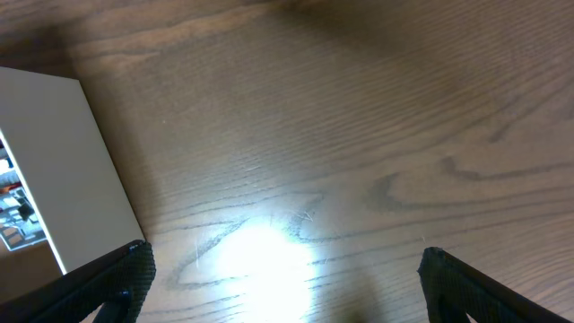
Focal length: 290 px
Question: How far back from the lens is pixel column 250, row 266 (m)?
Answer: 0.308 m

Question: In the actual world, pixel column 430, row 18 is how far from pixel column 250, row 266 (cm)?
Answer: 30.3 cm

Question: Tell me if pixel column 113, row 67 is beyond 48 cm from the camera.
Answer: no

